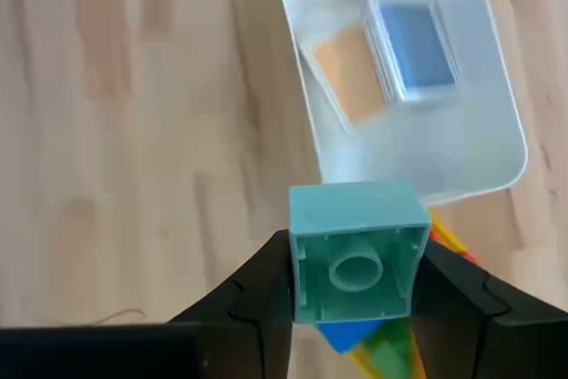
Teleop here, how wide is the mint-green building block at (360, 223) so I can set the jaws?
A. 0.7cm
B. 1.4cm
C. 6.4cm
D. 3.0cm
D
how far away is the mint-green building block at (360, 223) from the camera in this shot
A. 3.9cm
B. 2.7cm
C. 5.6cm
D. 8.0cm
D
